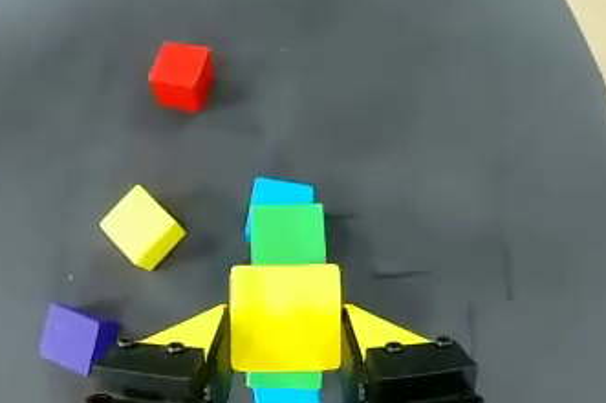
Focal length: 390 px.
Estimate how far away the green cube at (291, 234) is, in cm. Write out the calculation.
Actual size ≈ 3.0 cm
Edges: (251, 234), (324, 234)
Apparent size = 324 - 251 = 73 px
Depth = focal length * actual size / apparent size = 390 * 3.0 / 73 = 16.0 cm
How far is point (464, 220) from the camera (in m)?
0.228
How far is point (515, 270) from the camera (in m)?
0.218
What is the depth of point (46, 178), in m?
0.212
